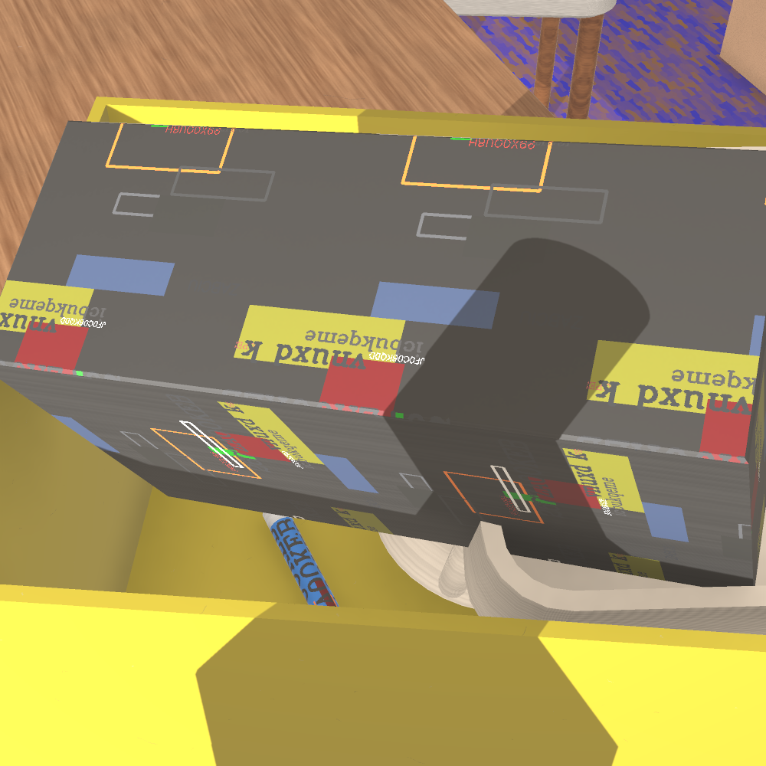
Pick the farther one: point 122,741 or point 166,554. point 166,554
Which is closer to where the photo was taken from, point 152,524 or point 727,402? point 727,402
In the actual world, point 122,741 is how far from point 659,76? 1.968 m
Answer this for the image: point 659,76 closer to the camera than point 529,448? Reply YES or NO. NO
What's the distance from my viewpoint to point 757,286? 0.226 m
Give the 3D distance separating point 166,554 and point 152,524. 0.017 m
